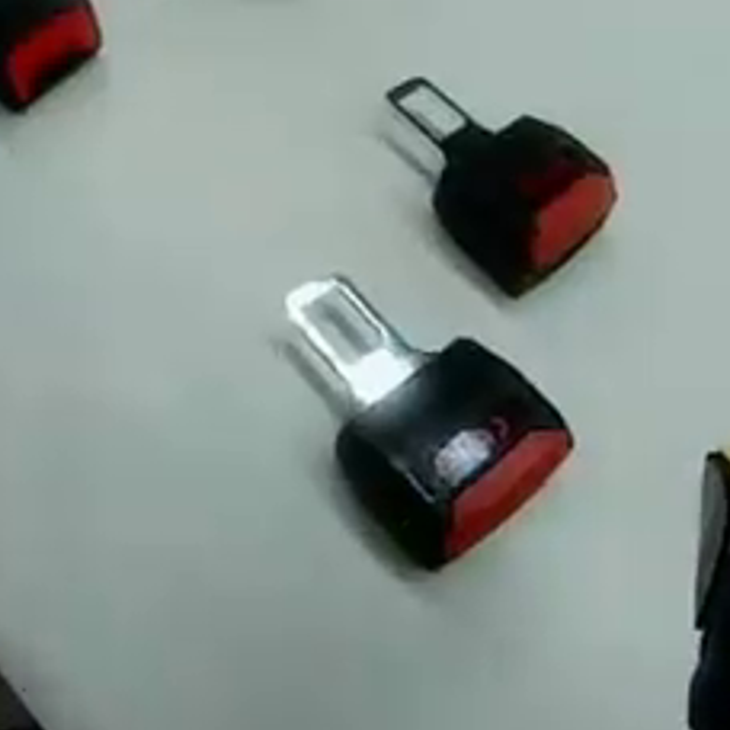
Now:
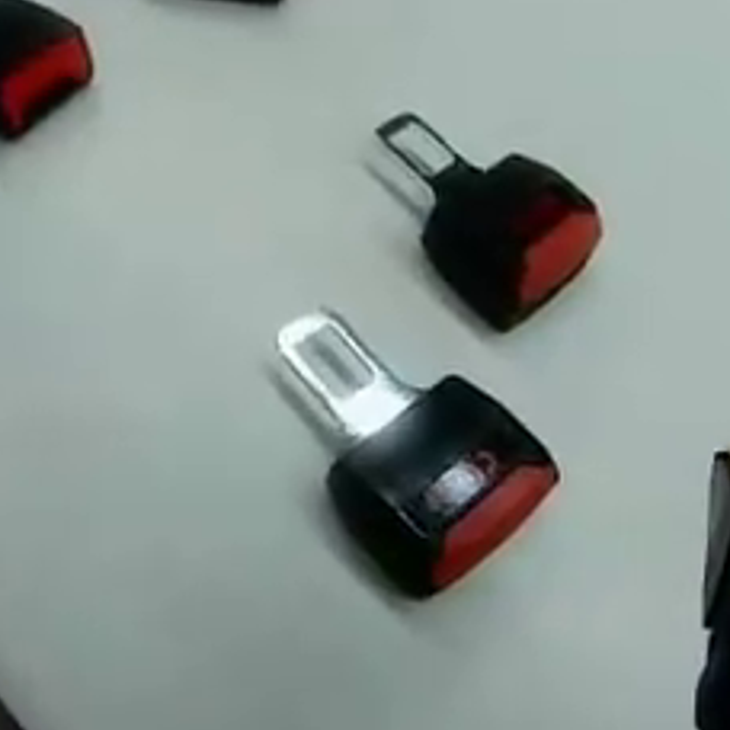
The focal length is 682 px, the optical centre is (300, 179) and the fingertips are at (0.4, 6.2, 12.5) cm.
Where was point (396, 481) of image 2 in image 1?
[405, 447]
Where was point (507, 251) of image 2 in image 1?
[518, 214]
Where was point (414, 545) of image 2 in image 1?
[424, 514]
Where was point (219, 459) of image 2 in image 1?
[227, 428]
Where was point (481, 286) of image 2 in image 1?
[493, 250]
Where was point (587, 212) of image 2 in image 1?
[600, 175]
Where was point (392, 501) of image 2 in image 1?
[401, 467]
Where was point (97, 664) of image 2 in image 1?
[106, 646]
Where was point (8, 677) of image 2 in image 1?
[18, 664]
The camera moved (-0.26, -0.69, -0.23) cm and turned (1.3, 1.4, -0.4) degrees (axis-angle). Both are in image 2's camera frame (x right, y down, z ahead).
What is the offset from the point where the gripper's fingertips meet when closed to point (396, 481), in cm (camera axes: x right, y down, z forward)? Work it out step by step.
Same point in image 1: (405, 447)
Lens distortion: too large to triangulate
Estimated depth ≈ 16.7 cm
Right of the camera ≈ 2.5 cm
Down from the camera ≈ 8.0 cm
Offset = (right, down, depth) - fingertips = (2.5, 8.0, 16.7) - (0.4, 6.2, 12.5) = (2.1, 1.8, 4.2) cm
Is that point where the fingertips would close? no
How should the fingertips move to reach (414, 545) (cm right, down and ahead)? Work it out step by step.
Same point in image 1: (424, 514)
Lens distortion: too large to triangulate
Estimated depth ≈ 15.6 cm
Right of the camera ≈ 2.9 cm
Down from the camera ≈ 9.4 cm
Offset = (right, down, depth) - fingertips = (2.9, 9.4, 15.6) - (0.4, 6.2, 12.5) = (2.5, 3.2, 3.1) cm
Is that point where the fingertips would close? no
